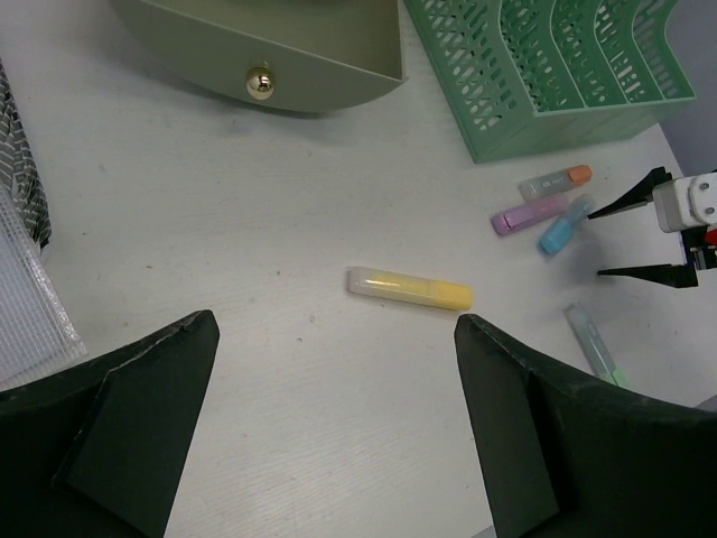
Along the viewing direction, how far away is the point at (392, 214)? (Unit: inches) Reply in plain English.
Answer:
Its depth is about 16.3 inches.
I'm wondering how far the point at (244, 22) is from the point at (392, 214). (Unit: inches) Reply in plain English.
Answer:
Looks like 8.5 inches.
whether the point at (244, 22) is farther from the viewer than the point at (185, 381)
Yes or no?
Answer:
Yes
